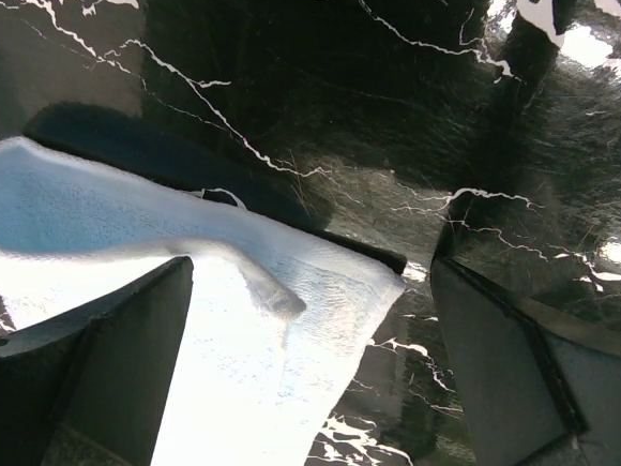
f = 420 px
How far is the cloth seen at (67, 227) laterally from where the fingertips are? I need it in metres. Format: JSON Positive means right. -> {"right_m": -0.097}
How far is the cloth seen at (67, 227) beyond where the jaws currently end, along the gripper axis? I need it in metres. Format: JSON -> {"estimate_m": 0.022}
